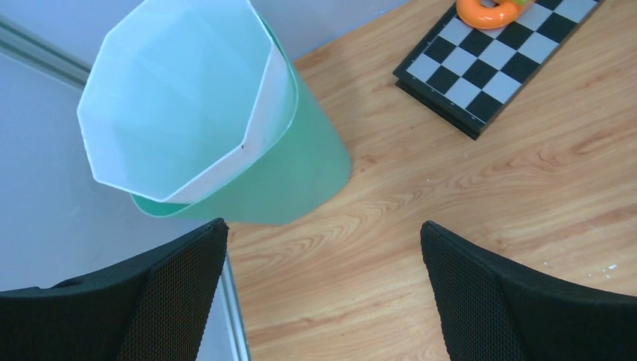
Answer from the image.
Could you estimate how far the surface at column 186, row 141 is from the camera?
About 0.445 m.

Looking at this photo, is the surface at column 496, row 118 or the surface at column 267, row 72 farther from where the picture was taken?
The surface at column 496, row 118.

Report the depth value at the surface at column 128, row 184.
About 0.307 m.

When you look at this photo, can you tell me which of the two, the surface at column 109, row 163 or the surface at column 339, row 344, is positioned farther away from the camera that took it?
The surface at column 339, row 344.

